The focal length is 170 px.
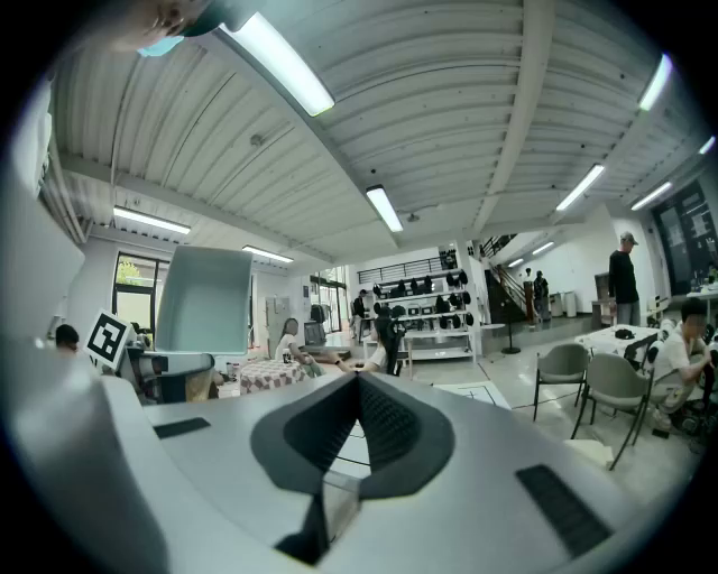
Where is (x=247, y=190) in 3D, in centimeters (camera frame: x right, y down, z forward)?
(-159.2, -137.1, 193.5)

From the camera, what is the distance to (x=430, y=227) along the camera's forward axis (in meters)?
3.549

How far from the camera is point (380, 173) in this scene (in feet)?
6.593

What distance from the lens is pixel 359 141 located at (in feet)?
4.975

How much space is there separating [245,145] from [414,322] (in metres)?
4.181

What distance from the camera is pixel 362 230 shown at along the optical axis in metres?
3.489

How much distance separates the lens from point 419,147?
1.596 m

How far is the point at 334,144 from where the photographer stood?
59.52 inches

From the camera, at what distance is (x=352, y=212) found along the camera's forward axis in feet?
9.267

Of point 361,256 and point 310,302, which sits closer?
point 361,256

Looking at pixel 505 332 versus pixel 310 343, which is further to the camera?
pixel 310 343

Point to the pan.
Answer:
(203, 297)

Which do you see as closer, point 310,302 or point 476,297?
point 476,297

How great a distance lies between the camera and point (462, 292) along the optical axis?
3.083 meters

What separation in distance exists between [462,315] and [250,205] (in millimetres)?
4362

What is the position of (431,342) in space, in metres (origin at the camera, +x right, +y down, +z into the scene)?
(1.734, 1.357, 3.868)

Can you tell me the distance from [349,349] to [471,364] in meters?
3.234

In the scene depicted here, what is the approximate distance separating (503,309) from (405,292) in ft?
7.719
